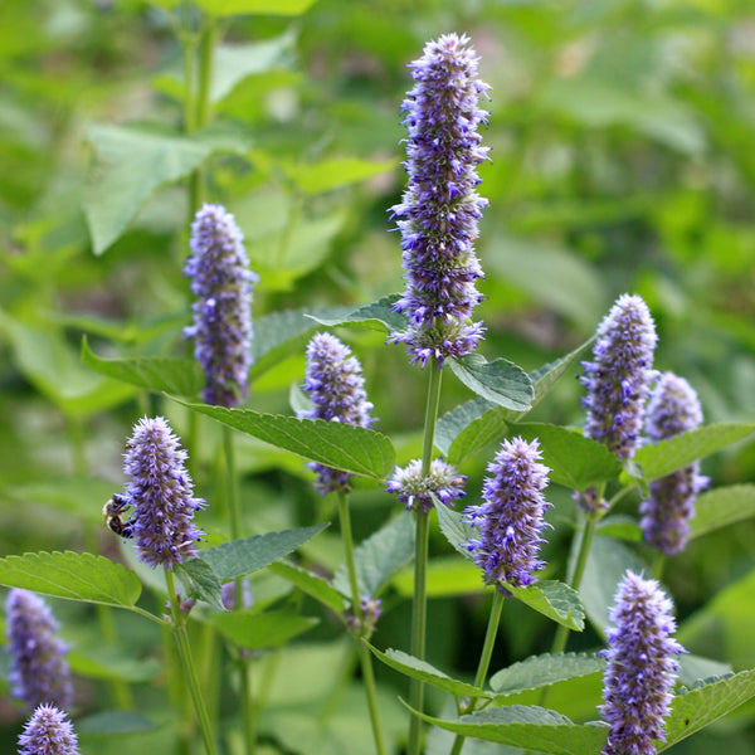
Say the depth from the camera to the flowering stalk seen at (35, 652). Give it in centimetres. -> 53.7
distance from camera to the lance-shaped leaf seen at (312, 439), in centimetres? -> 43.8
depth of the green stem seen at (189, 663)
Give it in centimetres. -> 43.6
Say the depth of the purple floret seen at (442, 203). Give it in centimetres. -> 42.5
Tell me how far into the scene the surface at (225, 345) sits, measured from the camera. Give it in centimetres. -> 51.8
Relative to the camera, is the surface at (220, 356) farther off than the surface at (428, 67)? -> yep
